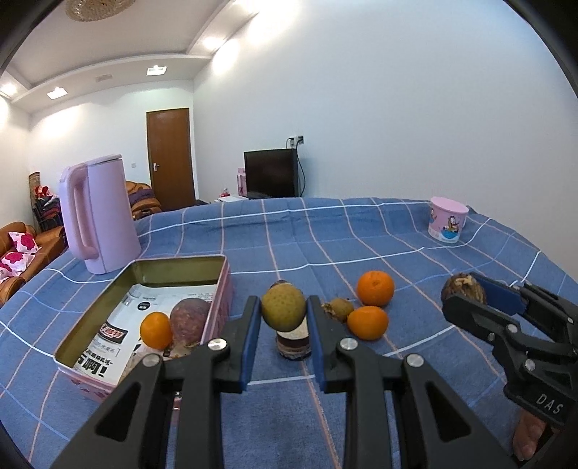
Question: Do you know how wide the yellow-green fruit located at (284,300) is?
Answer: Approx. 2.3 centimeters.

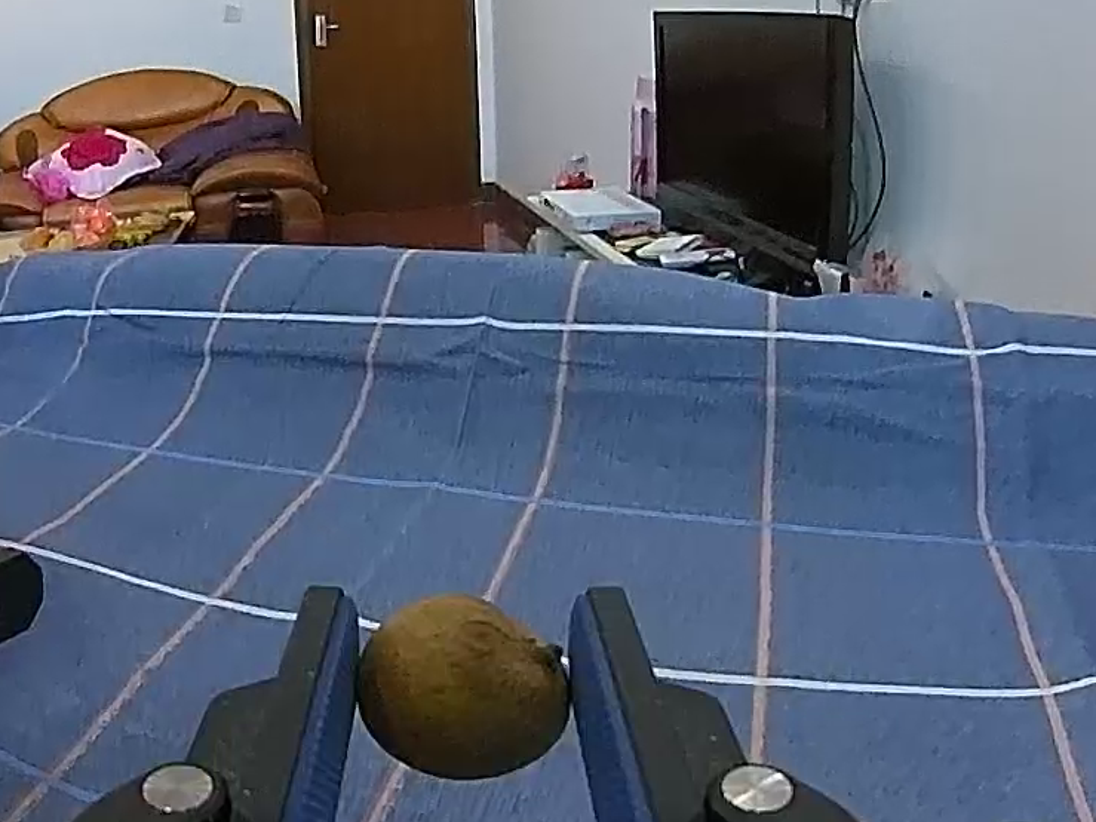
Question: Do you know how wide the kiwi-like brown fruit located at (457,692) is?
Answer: Approx. 2.7 centimeters.

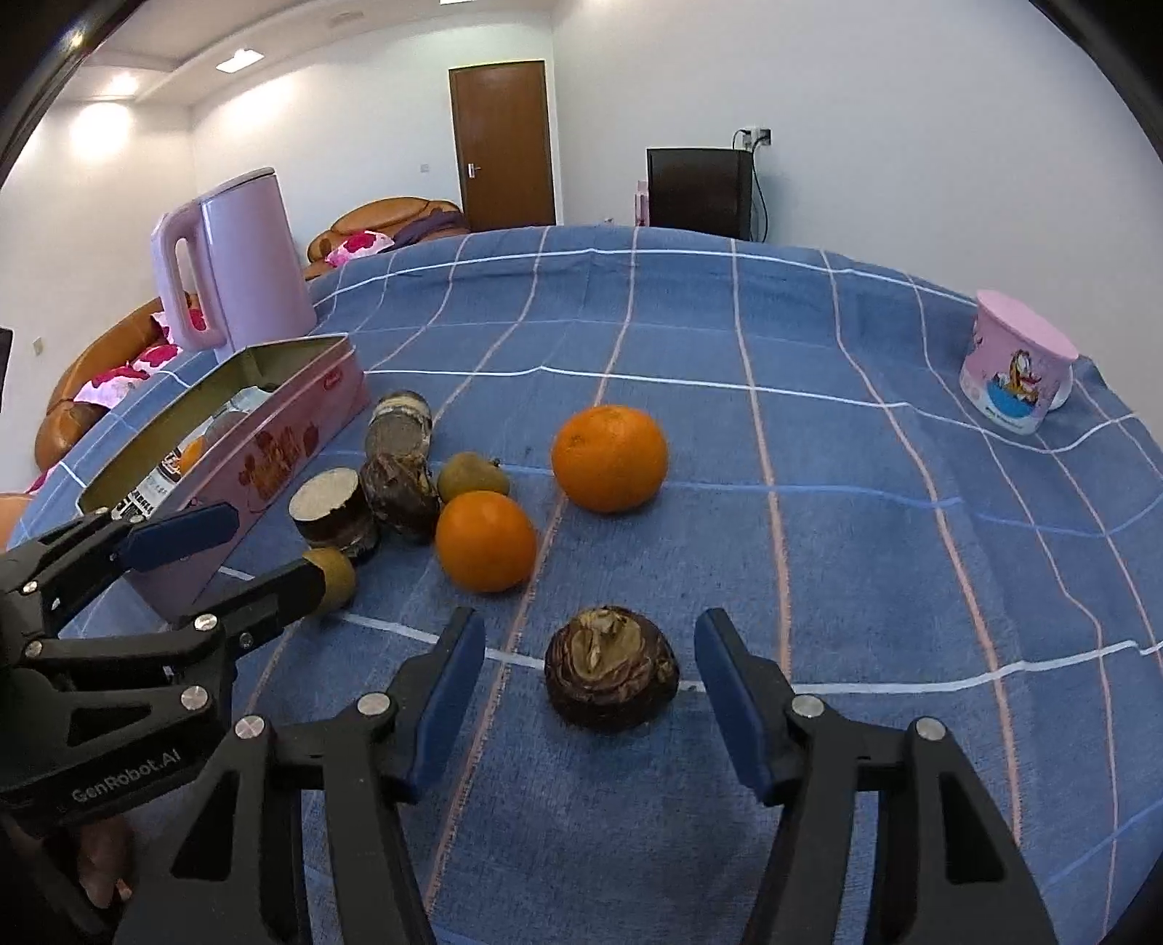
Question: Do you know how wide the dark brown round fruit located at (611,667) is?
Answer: Approx. 3.6 centimeters.

